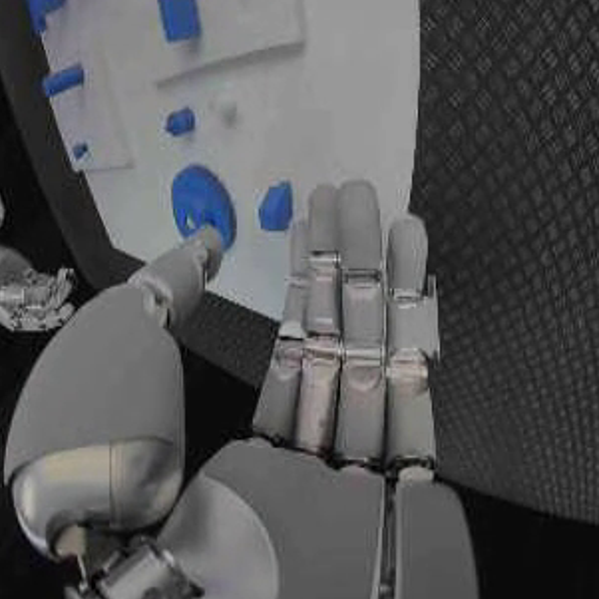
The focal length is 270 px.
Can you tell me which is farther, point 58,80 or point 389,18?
point 58,80

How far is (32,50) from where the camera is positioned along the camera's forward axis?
0.180 meters

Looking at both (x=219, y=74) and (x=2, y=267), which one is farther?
(x=2, y=267)

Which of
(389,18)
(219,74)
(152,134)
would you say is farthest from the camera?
(152,134)

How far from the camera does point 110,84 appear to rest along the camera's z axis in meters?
0.159

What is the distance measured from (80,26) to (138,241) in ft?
0.676

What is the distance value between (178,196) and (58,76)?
0.141m

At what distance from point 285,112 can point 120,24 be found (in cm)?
14.4

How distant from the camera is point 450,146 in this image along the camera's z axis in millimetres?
107

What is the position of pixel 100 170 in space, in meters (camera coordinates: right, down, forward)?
(-0.225, -0.122, 0.241)

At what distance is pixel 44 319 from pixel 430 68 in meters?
0.420

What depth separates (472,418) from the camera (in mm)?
182

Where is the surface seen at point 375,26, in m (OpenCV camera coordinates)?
(0.036, -0.088, 0.089)

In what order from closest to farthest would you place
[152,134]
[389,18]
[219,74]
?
[389,18]
[219,74]
[152,134]

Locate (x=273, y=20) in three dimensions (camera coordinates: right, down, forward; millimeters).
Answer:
(-6, -100, 97)

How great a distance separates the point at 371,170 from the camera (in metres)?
0.125

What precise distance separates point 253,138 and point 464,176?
0.112 meters

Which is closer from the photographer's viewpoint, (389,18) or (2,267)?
(389,18)

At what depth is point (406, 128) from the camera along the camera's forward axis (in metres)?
0.108

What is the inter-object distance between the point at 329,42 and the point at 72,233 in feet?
1.994

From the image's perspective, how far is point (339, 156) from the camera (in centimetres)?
12.9

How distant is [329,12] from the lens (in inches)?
3.65

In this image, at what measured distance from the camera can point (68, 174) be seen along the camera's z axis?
302 millimetres
